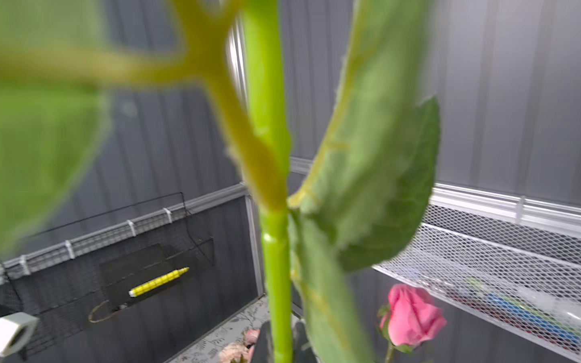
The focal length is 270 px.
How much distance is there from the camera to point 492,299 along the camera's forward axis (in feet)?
1.206

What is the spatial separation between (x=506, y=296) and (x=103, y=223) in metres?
0.776

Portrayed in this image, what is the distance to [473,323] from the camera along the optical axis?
49.8 cm

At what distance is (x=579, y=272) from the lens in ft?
1.050

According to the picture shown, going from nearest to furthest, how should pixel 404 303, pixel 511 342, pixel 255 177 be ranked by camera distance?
pixel 255 177, pixel 404 303, pixel 511 342

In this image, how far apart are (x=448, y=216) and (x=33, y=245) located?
2.613 feet

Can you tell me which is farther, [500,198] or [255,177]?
[500,198]

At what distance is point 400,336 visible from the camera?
10.33 inches

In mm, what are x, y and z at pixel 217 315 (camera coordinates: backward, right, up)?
(-893, -243, -416)

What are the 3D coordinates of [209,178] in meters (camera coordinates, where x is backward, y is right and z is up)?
(-0.796, -0.239, 0.008)

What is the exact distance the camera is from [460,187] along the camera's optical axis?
1.467ft

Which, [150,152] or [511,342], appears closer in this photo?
[511,342]

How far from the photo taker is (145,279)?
585mm

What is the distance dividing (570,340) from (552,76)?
0.291m

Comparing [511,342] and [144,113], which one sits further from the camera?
[144,113]

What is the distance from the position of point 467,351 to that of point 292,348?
61.3 cm

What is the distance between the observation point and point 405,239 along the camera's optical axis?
9.5cm

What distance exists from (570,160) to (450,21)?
9.31 inches

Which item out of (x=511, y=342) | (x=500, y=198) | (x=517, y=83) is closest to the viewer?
(x=517, y=83)

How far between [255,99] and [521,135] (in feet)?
1.503

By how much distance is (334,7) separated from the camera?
53.9cm

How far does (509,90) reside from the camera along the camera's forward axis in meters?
0.377

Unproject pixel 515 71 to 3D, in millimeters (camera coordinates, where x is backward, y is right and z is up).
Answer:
(-367, 299, 138)
